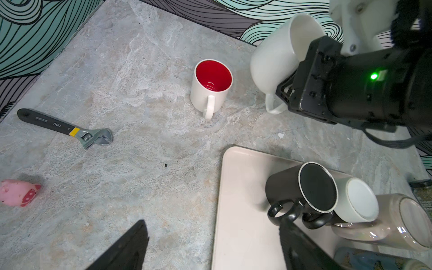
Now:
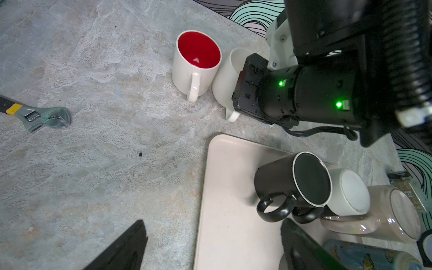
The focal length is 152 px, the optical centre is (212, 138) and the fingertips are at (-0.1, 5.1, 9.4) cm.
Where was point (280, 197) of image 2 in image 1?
[289, 204]
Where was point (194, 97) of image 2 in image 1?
[210, 115]
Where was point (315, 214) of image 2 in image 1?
[324, 220]
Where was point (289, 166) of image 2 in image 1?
[296, 175]
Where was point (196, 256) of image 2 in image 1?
[213, 254]
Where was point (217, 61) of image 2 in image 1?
[228, 84]
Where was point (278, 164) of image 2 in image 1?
[286, 173]
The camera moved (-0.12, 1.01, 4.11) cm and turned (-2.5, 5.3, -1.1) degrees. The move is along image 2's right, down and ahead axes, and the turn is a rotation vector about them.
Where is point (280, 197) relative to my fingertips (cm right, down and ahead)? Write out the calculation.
Match in image 1: (289, 204)
Lens distortion: small
Without the rotation = (289, 204) rotated by (2.5, -5.3, 1.1) degrees = (270, 195)
Disparity in x = 270 − 280 = -10 px
Pixels from centre = 270 − 212 = 58 px
Depth = (focal length × move right − pixels from centre × move ahead) ÷ disparity = (152 × (-0.12) − 58 × 4.11) ÷ (-10) = (-18.24 − 238.38) ÷ (-10) = -256.62 ÷ (-10) = 25.7 cm
Right of the camera ≈ 11.4 cm
Down from the camera ≈ 9.3 cm
Offset = (right, down, depth) − fingertips = (11.4, 9.3, 25.7) − (-0.1, 5.1, 9.4) = (11.5, 4.2, 16.3) cm
Between the fingers? no
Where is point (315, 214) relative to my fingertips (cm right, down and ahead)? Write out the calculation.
Match in image 1: (324, 220)
Lens distortion: small
Without the rotation = (324, 220) rotated by (2.5, -5.3, 1.1) degrees = (300, 209)
Disparity in x = 300 − 315 = -15 px
Pixels from centre = 300 − 212 = 88 px
Depth = (focal length × move right − pixels from centre × move ahead) ÷ disparity = (152 × (-0.12) − 88 × 4.11) ÷ (-15) = (-18.24 − 361.68) ÷ (-15) = -379.92 ÷ (-15) = 25.3 cm
Right of the camera ≈ 17.2 cm
Down from the camera ≈ 11.8 cm
Offset = (right, down, depth) − fingertips = (17.2, 11.8, 25.3) − (-0.1, 5.1, 9.4) = (17.3, 6.7, 15.9) cm
Between the fingers? no
